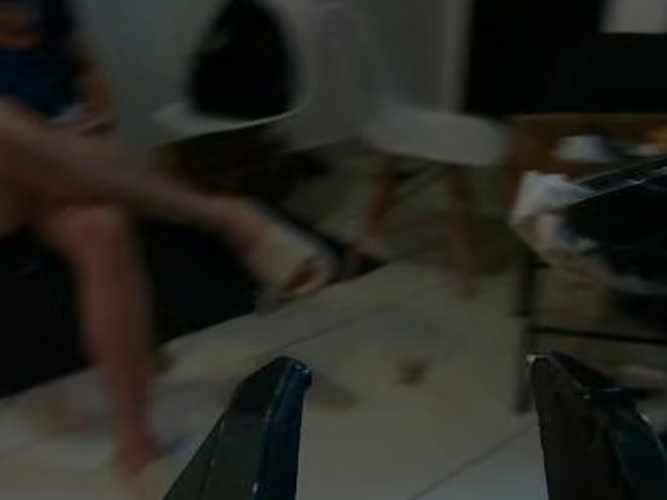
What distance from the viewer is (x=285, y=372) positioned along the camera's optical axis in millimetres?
98

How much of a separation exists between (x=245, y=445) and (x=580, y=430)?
44 millimetres

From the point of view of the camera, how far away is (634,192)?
13.1 centimetres

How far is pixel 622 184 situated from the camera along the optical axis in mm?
133

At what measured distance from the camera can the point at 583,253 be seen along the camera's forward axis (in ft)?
0.43

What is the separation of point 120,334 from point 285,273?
27.7 cm

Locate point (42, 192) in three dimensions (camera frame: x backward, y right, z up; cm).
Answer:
(-100.3, -41.5, 8.1)

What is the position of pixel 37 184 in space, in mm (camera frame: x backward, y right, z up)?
(-989, -416, 92)

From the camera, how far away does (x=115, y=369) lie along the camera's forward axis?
1.06m

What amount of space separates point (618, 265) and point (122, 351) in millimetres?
1005

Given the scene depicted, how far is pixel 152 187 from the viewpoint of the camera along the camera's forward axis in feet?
3.48

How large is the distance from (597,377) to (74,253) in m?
1.02

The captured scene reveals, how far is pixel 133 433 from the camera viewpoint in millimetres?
1088

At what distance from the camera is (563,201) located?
0.428ft

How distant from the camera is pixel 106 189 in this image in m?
1.01

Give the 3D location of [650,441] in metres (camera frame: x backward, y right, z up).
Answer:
(-0.078, 0.038, -0.023)
